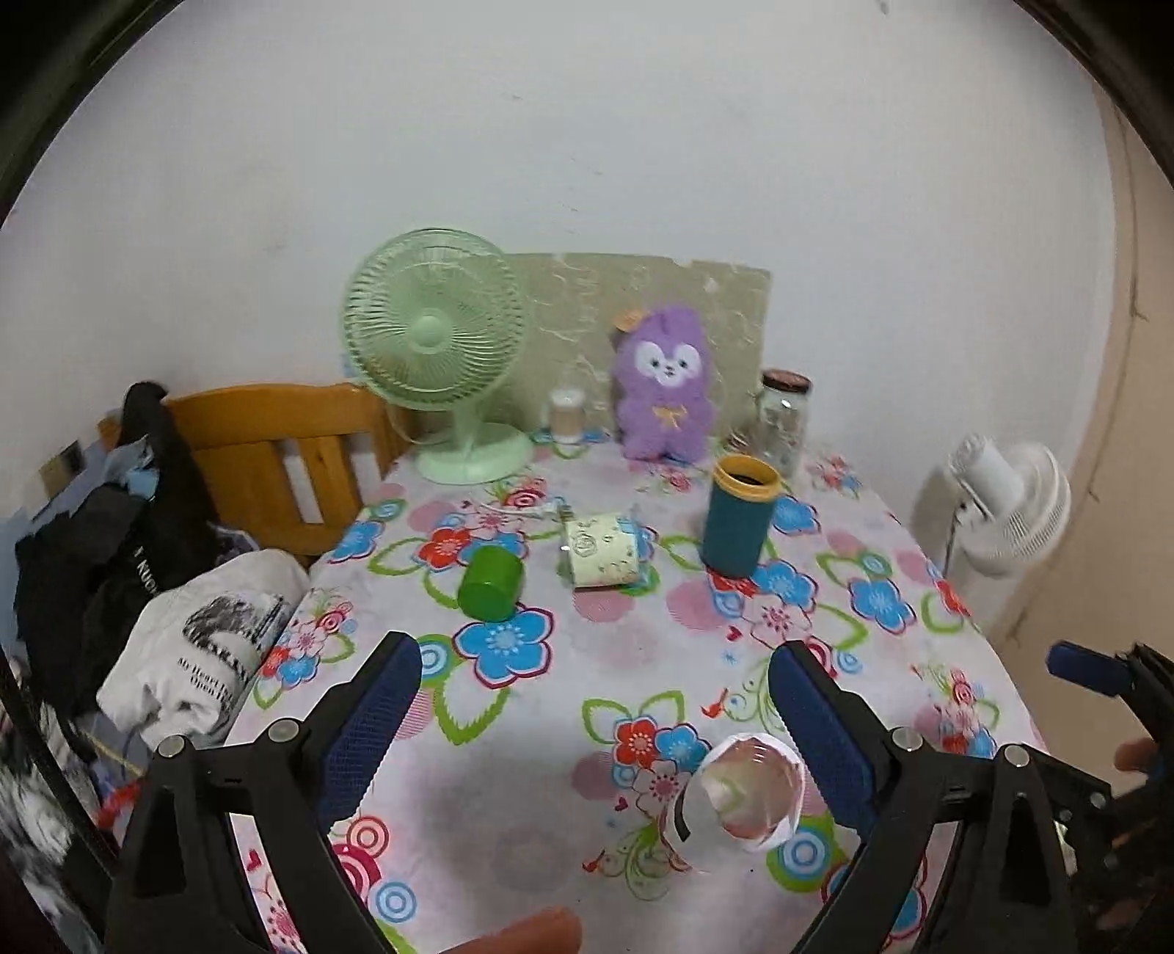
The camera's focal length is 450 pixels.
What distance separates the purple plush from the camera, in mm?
591 millimetres
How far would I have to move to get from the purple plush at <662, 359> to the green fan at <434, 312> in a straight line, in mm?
313 millimetres
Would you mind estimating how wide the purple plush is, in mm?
121 millimetres
